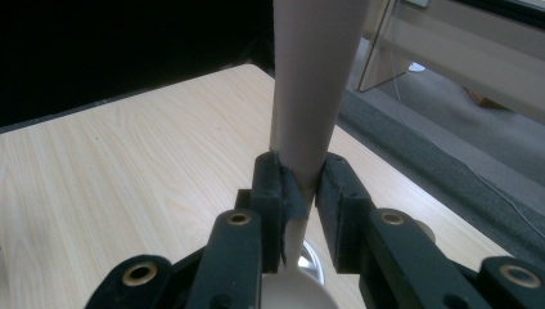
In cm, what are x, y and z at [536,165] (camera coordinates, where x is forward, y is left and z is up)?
(164.1, -156.3, -6.6)

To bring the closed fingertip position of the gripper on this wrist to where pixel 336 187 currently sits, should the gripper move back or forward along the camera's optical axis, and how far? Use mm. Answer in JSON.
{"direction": "back", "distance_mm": 31}

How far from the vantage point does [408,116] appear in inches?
73.09

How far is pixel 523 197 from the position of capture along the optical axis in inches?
57.41

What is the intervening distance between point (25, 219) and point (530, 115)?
1.881 m

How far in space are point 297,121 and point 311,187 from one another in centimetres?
3.4

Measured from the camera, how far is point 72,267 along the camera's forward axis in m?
0.337

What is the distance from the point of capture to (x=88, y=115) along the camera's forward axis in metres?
0.527

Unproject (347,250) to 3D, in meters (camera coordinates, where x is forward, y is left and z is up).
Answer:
(0.079, -0.022, -0.027)

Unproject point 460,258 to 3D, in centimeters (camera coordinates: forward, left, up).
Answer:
(39.5, -26.9, -14.8)

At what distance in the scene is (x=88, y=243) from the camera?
358mm

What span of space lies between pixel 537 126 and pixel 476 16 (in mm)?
1141

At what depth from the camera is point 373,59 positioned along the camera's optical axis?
1.802 m

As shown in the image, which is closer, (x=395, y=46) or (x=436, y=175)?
(x=436, y=175)

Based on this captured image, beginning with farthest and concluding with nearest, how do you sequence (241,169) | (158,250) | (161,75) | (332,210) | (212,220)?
(161,75) → (241,169) → (212,220) → (158,250) → (332,210)

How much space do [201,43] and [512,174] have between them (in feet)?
5.897

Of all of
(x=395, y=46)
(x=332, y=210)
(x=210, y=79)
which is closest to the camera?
(x=332, y=210)

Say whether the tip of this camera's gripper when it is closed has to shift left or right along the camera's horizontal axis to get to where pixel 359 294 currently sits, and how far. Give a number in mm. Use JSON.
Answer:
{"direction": "right", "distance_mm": 100}

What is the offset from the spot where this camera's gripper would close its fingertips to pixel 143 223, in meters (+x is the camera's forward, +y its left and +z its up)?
(0.274, 0.187, -0.089)

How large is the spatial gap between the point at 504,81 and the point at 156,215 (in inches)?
66.45

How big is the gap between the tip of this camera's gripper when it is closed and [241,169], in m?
0.363

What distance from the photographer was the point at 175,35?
0.733 meters

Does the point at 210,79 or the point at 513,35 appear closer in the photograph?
the point at 210,79

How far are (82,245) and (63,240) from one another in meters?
0.027

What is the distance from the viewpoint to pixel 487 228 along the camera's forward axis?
130.8 cm

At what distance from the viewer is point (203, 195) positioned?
16.82 inches
